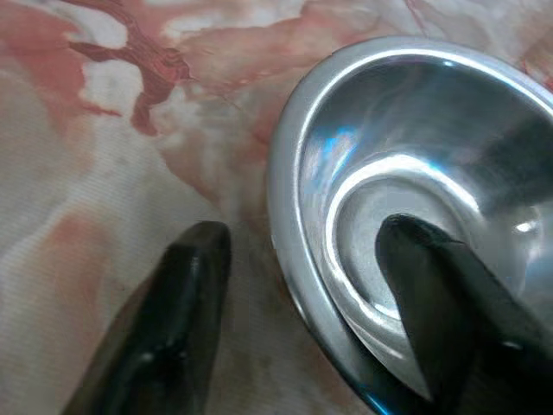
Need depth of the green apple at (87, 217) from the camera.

not in the image

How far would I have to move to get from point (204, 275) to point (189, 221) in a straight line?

about 4.4 centimeters

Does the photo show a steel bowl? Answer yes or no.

yes

